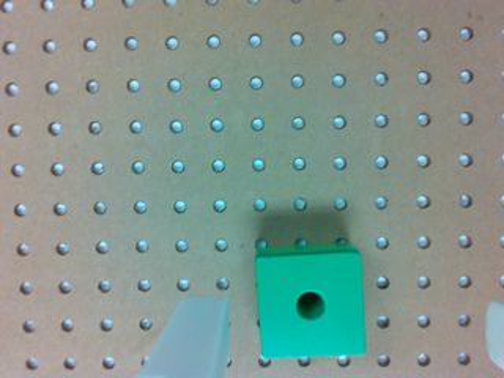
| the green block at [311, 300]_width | 2.3 inches |
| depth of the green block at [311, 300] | 11.5 inches |
